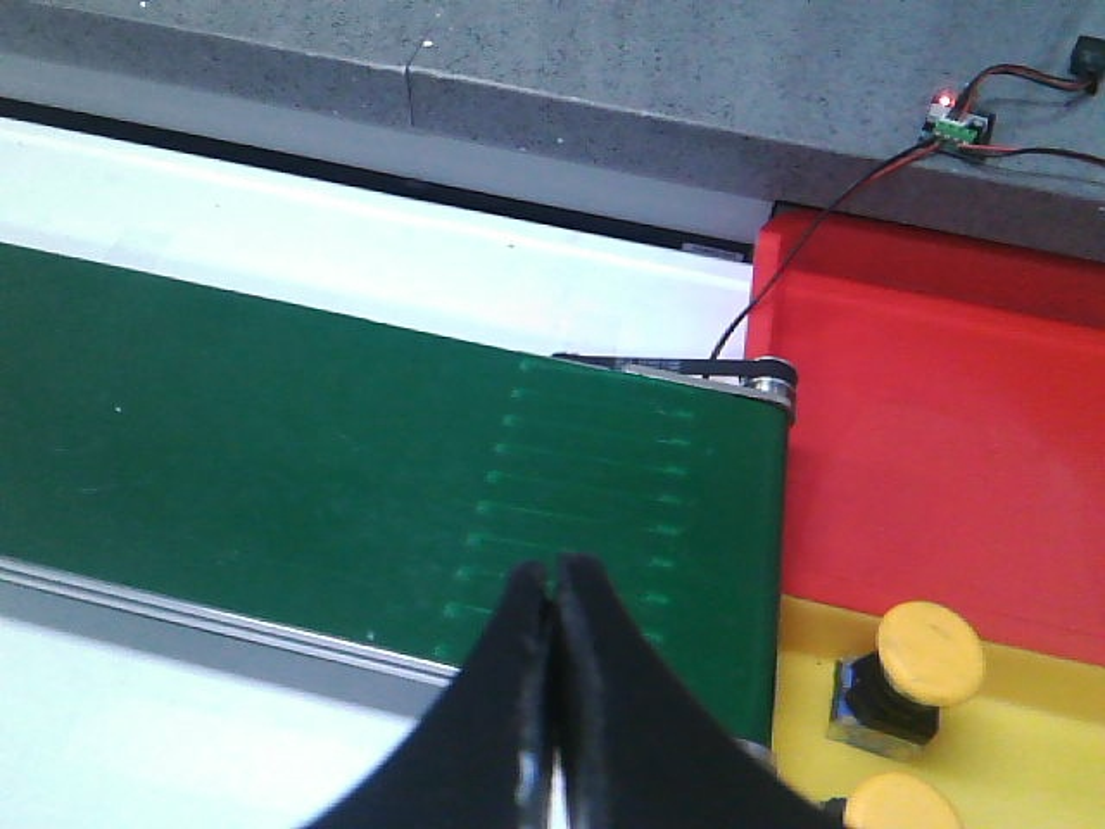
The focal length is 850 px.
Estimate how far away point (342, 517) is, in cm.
33.5
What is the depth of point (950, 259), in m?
0.500
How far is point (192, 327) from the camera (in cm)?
38.8
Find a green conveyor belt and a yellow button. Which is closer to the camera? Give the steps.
Green conveyor belt: pixel (278, 461), depth ~ 34.8 cm
Yellow button: pixel (929, 651), depth ~ 30.7 cm
Compare the depths: 30.7 < 34.8
Closer: yellow button
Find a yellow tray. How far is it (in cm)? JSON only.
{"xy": [1014, 755], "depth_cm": 35.9}
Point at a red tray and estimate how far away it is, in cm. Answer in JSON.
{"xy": [945, 470], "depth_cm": 44.5}
